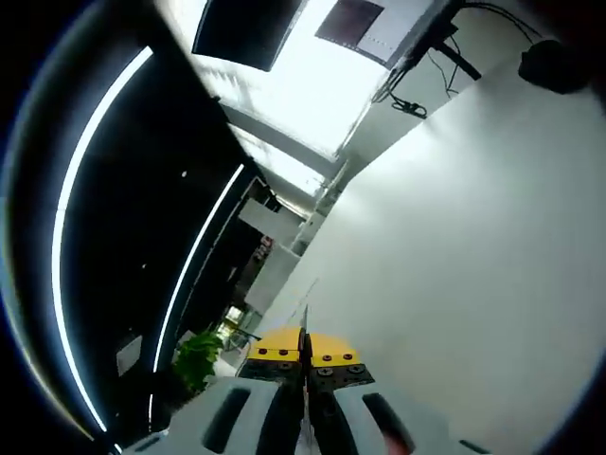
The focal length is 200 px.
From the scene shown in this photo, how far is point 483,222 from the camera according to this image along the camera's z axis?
11.4cm

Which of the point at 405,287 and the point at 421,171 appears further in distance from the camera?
the point at 421,171

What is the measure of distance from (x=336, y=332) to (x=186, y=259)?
423.3 centimetres

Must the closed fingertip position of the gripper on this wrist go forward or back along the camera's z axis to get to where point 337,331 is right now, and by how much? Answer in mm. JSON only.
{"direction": "forward", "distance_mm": 100}

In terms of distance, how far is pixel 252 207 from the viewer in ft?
17.87

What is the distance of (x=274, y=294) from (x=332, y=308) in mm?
926

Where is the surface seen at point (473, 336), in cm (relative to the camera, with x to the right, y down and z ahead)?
(9.1, 5.8, 7.7)

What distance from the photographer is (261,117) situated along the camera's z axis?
6.410 feet

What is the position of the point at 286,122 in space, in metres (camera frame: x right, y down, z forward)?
(-0.295, -1.141, 1.823)

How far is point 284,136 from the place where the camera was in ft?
6.97

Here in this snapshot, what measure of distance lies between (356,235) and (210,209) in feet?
13.05

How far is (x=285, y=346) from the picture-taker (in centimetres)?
8.8

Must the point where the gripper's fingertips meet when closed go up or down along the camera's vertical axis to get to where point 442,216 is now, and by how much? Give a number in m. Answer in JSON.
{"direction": "up", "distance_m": 0.072}

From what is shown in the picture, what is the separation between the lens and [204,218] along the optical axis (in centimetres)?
361.6

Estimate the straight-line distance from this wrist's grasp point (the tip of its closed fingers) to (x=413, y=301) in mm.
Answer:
71

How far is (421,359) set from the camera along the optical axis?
9.9 centimetres

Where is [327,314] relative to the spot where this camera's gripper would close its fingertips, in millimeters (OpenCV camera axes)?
(7, 68, 164)

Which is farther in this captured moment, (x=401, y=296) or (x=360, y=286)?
(x=360, y=286)

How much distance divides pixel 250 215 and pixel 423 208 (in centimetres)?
557.2

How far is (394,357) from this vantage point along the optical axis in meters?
0.12

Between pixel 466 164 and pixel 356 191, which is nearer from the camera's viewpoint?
pixel 466 164

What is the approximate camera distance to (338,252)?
1.446ft

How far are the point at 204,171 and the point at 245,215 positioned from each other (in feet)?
8.24

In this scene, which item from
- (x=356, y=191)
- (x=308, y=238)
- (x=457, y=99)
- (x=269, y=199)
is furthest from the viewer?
(x=269, y=199)

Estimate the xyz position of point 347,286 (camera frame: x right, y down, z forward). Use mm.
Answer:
(48, 77, 285)

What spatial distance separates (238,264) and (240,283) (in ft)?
1.85

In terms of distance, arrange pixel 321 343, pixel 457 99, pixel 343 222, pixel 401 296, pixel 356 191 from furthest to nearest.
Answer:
pixel 356 191
pixel 343 222
pixel 457 99
pixel 401 296
pixel 321 343
